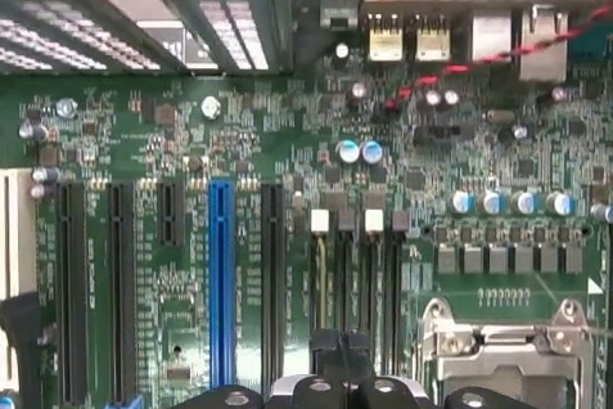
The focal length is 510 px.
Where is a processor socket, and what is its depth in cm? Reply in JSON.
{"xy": [513, 355], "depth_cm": 20.5}
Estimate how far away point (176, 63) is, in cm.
18.5
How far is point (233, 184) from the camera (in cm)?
20.5
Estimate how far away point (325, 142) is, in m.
0.21
